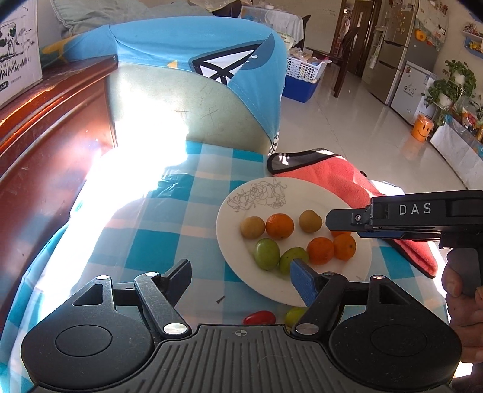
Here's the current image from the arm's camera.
What's the minimum gripper opening that fits around the brownish fruit at pixel (x=309, y=220)? Round it.
Answer: About 3 centimetres
Roughly how far is the pink towel at pixel (x=334, y=173) from the white plate at pixel (x=265, y=197) in the actual scene? Round it.
Answer: About 14 centimetres
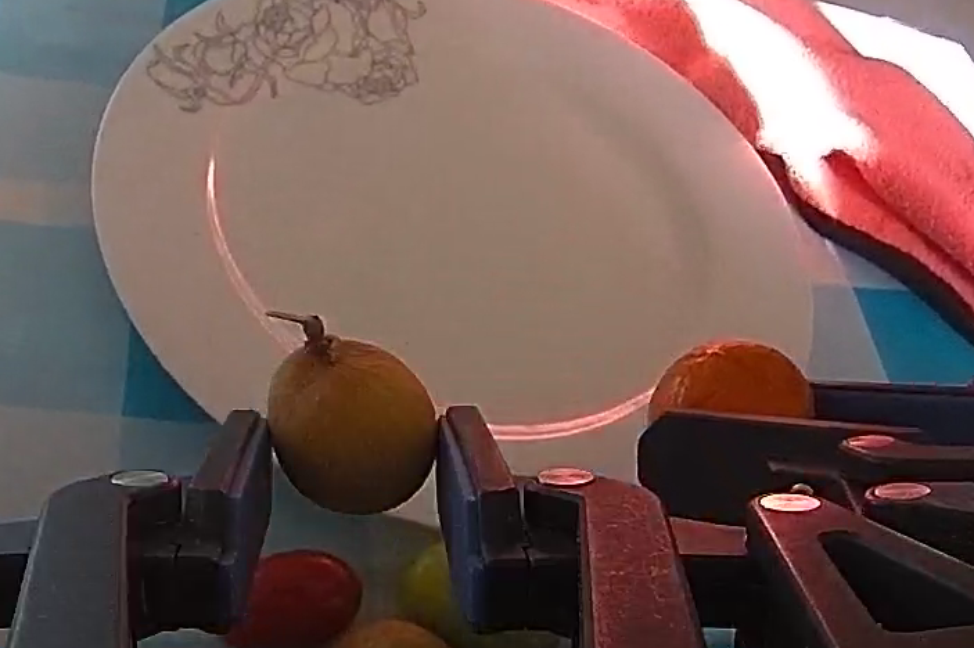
Roughly how far is the white plate at pixel (x=448, y=169) from the brownish stemmed round fruit at pixel (x=348, y=413) in the actual scene? Round it.
Answer: About 17 centimetres
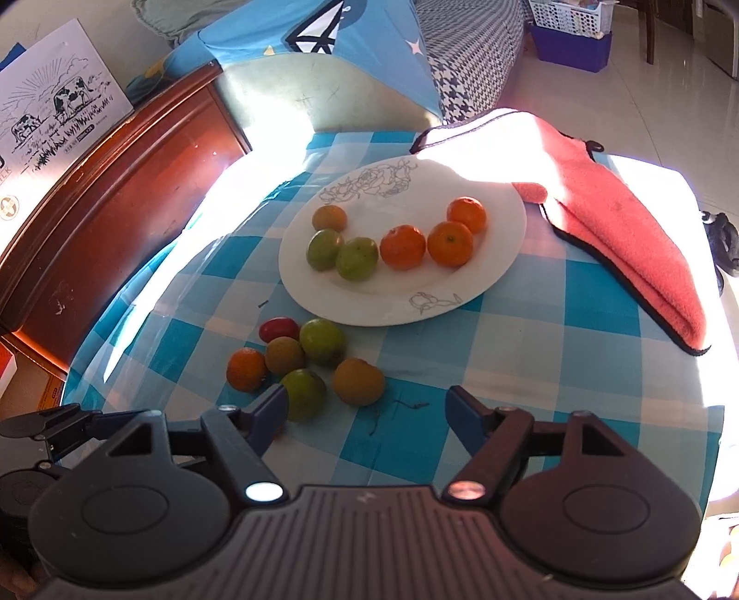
Roughly how far is the green fruit at pixel (x=306, y=388) from the red tomato at pixel (x=281, y=326) in the actual scene? Round it.
Answer: About 6 centimetres
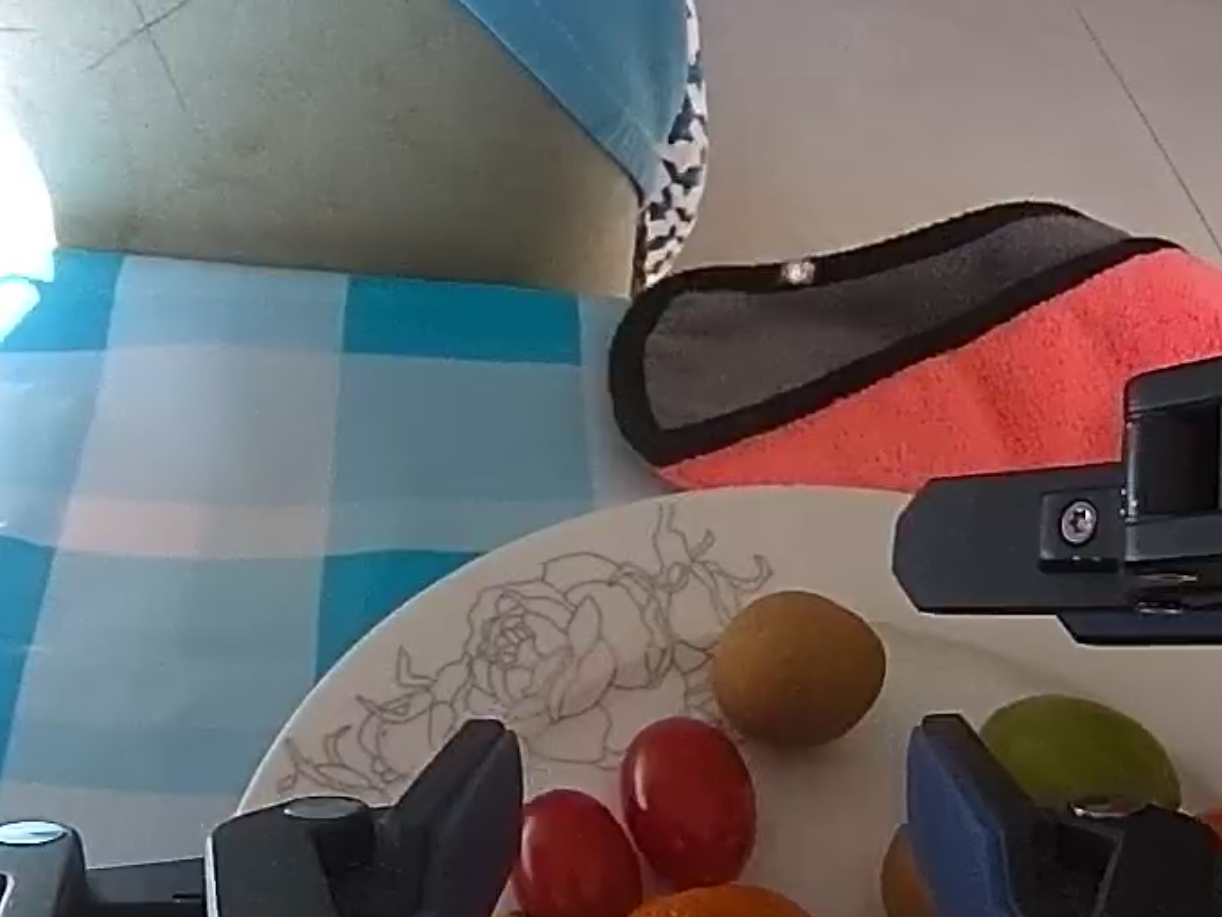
Roughly how far is the brown fruit at pixel (x=793, y=673) from the white plate at pixel (x=584, y=632) in the actual scene? Round it.
Answer: About 4 centimetres
